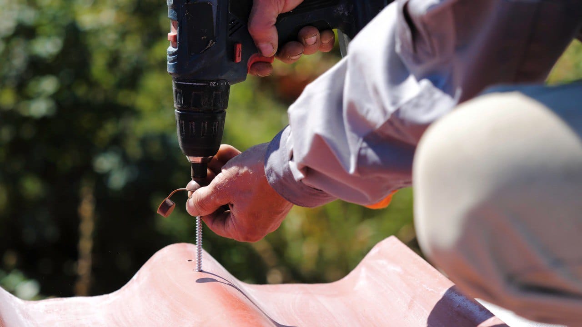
What's the distance from my viewpoint to the textured grip on drill? A rough figure will do.
It's about 1046 millimetres away.
Which is farther out, the long screw or the shirt cuff?
The long screw is the farther one.
What distance separates the point at 494,119 from the camera? A rough figure will do.
633 millimetres from the camera.
Measured from the camera, is the point at 463,48 farther than the point at 549,171? Write 1 for yes and 0 for no.
1
